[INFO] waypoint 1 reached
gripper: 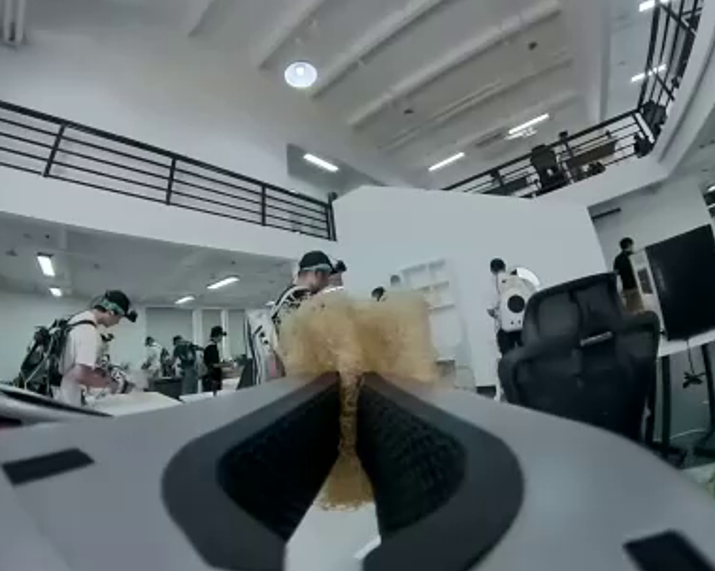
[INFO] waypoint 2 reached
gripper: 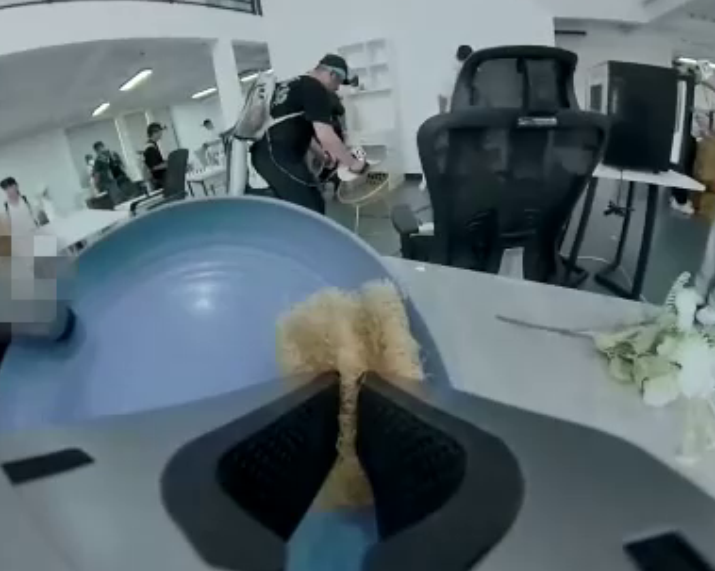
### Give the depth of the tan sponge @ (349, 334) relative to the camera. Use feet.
0.4

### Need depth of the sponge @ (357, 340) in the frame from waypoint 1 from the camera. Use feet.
0.4

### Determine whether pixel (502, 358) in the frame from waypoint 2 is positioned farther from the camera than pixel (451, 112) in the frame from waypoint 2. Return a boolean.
False

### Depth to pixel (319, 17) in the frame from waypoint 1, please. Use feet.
10.6

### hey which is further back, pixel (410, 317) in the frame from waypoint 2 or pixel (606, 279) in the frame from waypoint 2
pixel (606, 279) in the frame from waypoint 2

